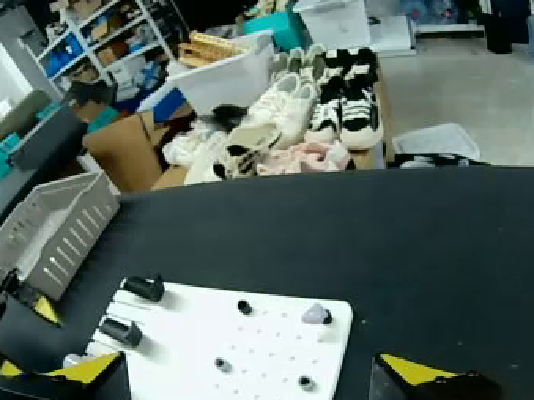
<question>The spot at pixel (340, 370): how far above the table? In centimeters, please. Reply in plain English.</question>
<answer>Its height is 0.0 cm.</answer>
